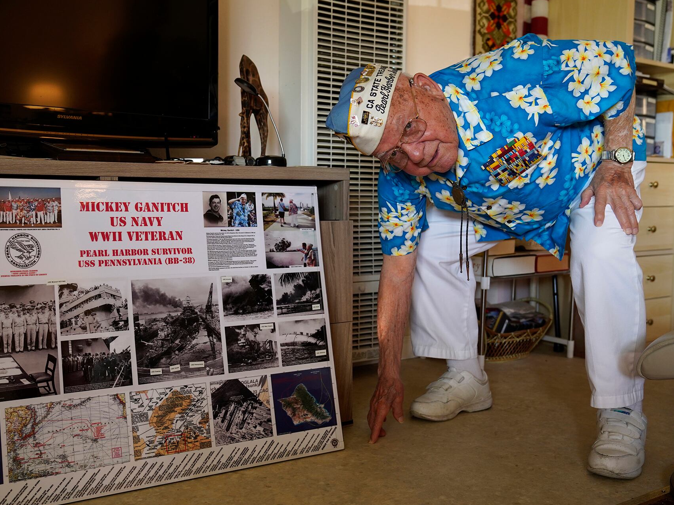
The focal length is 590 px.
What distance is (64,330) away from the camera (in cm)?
108

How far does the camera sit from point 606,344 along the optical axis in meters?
1.23

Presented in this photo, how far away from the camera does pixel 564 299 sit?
236cm

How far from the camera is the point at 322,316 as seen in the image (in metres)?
1.33

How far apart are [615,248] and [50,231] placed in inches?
43.9

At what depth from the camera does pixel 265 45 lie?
1.92m

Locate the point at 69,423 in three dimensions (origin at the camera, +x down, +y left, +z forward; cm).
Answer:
(31, 48, 106)

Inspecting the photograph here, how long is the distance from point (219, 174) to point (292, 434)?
572mm

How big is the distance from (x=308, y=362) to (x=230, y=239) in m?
0.32

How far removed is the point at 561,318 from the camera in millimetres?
2367

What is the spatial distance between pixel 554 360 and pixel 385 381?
42.8 inches

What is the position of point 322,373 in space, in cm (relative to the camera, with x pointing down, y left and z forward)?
(27, 3, 130)

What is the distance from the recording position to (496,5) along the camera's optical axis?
92.8 inches

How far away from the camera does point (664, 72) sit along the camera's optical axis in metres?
2.56

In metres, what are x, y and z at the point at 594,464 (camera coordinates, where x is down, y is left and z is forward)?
(0.42, -0.51, 1.18)

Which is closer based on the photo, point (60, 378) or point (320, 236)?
point (60, 378)

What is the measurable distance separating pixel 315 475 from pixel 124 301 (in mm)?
511

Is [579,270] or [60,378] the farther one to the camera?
[579,270]

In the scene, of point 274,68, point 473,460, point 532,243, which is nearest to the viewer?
point 473,460

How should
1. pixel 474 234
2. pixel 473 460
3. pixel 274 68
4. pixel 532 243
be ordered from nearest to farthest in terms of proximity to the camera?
pixel 473 460
pixel 474 234
pixel 274 68
pixel 532 243

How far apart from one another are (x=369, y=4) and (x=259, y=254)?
3.19ft

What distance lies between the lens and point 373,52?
1847 mm
